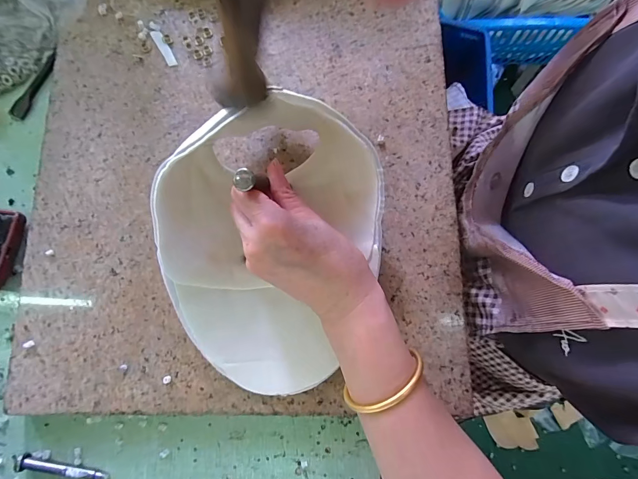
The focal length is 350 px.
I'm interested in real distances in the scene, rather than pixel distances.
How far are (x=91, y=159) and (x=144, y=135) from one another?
55mm

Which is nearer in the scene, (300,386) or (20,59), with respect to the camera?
(300,386)

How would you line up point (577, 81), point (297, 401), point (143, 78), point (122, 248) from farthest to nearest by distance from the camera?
point (143, 78) > point (122, 248) > point (297, 401) > point (577, 81)

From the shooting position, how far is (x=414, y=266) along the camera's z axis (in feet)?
0.974

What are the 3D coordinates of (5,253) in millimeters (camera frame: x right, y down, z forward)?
(-294, 13, 325)

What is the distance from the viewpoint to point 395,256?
300 mm

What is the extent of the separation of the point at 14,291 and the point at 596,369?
1.534ft

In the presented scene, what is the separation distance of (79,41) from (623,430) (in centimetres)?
54.5

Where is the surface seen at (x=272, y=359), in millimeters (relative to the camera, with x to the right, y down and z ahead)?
(-38, 97, 279)

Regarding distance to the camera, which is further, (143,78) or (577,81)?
(143,78)

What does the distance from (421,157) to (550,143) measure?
10.5 cm

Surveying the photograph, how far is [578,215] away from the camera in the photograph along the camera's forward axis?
0.667 ft

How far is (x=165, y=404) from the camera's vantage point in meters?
0.285

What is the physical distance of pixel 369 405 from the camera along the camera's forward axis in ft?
0.728

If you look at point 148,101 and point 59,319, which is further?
point 148,101

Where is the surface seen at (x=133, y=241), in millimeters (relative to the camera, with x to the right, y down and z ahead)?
(-168, 1, 314)

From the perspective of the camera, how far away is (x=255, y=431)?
0.981ft

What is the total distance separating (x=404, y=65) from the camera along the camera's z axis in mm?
333

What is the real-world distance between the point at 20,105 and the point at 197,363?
0.332 metres

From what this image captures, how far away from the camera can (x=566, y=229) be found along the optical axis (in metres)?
0.210

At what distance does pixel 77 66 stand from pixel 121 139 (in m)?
0.096

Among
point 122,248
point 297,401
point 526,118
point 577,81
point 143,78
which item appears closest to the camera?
point 577,81

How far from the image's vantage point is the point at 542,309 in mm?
226
